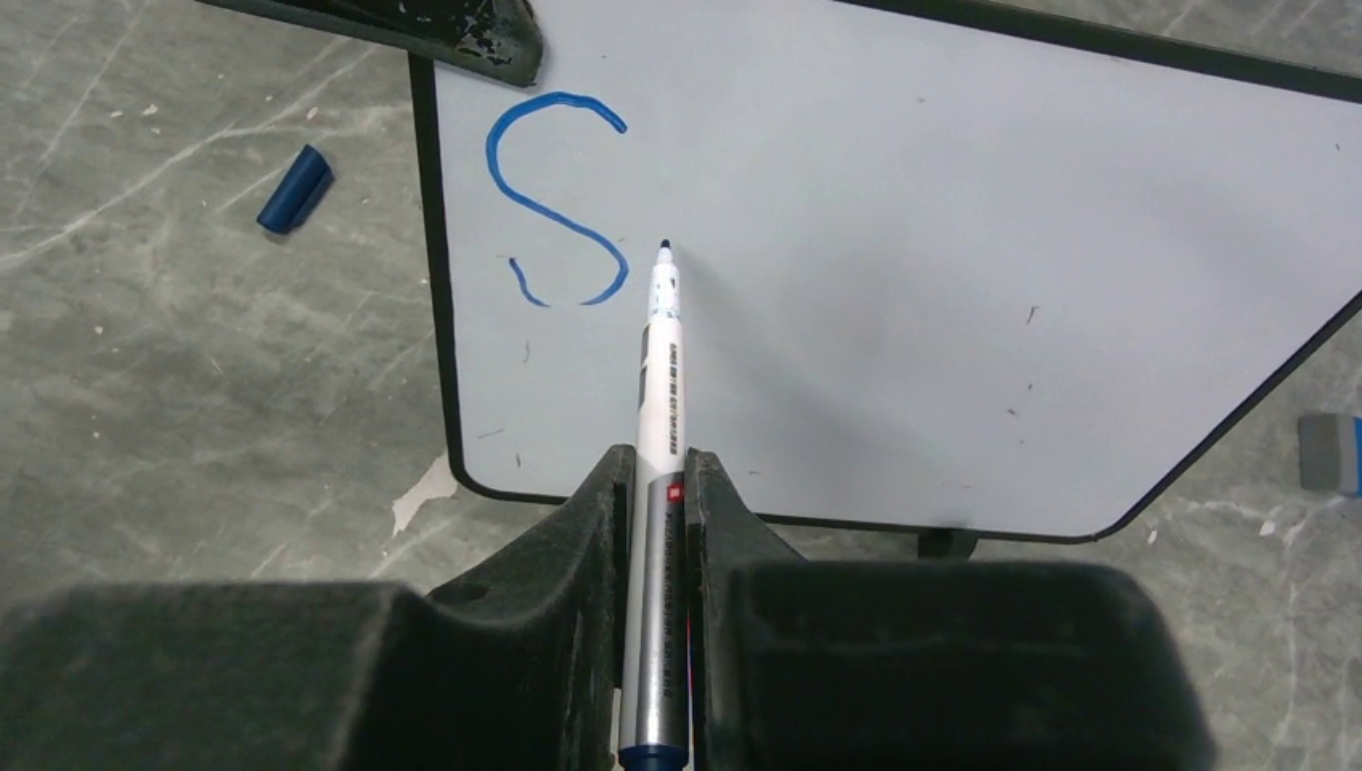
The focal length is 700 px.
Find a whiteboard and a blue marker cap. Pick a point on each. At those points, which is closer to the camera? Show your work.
Whiteboard: pixel (1014, 233), depth ≈ 20.4 cm
Blue marker cap: pixel (299, 191), depth ≈ 30.9 cm
Depths: 20.4 < 30.9
Answer: whiteboard
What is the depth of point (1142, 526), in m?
0.368
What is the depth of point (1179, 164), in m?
0.188
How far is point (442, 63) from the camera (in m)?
0.166
